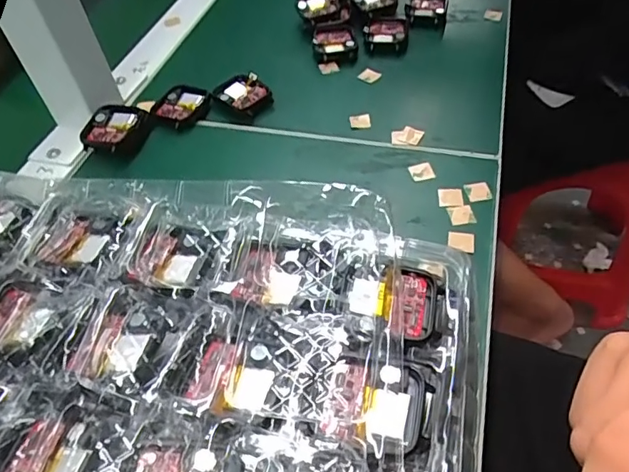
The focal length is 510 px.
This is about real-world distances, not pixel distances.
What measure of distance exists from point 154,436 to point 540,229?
1302 mm

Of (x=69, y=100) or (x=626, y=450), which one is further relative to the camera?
(x=69, y=100)

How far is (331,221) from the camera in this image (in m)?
0.232

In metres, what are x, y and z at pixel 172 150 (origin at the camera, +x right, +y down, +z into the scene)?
(-0.108, -0.066, 0.392)

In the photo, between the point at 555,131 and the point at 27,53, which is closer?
the point at 27,53

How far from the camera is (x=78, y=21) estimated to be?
0.358 meters

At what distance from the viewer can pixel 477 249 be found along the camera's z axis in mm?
307

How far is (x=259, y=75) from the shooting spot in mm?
415

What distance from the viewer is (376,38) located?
17.63 inches

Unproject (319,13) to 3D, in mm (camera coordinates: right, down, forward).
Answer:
(5, -206, 473)

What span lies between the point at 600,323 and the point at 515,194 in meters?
0.435

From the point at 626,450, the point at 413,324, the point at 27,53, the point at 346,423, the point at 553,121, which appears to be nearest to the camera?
the point at 626,450

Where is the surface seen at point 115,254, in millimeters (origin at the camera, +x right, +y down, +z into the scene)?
(-90, 8, 233)

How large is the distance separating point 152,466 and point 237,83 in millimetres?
317

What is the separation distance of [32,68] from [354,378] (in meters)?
0.325

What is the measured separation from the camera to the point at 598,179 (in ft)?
2.708

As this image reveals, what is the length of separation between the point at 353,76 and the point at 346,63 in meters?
0.016

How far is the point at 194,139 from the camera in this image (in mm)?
396

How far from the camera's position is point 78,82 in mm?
367

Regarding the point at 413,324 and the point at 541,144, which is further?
the point at 541,144

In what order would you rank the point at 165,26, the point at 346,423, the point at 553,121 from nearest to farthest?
the point at 346,423 < the point at 165,26 < the point at 553,121

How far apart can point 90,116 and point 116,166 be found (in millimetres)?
48

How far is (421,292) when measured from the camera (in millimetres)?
231
